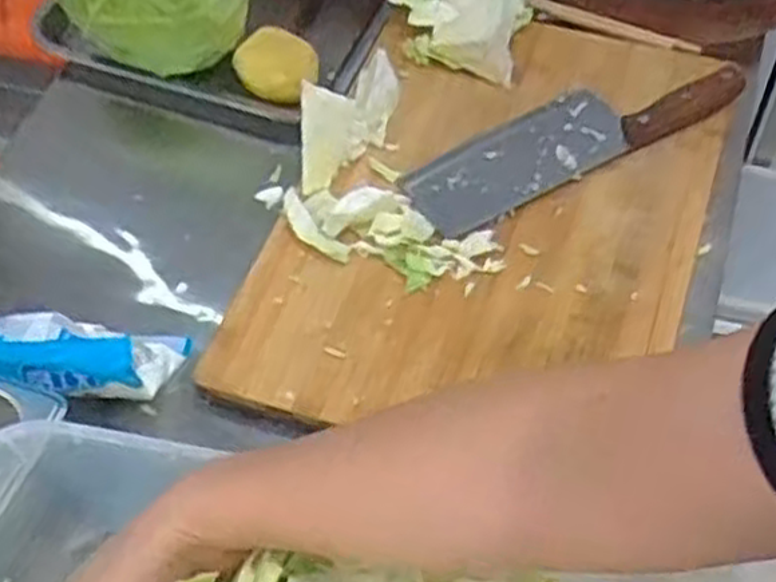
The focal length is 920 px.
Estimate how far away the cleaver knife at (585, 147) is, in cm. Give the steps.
Edge pixels: (422, 215), (730, 63)
Physical size across the view ≈ 28.5 cm
Size in pixels = √((730 - 422)² + (215 - 63)²) = 343 px
Distance from the camera = focal length · physical size / size in pixels = 920 · 28.5 / 343 = 76.4 cm
